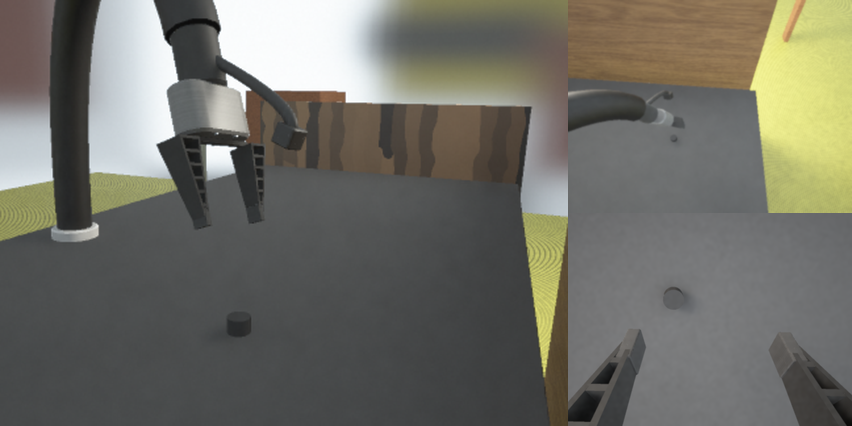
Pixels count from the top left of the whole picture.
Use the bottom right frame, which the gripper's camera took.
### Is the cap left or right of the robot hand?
left

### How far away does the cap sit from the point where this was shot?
about 8.6 in

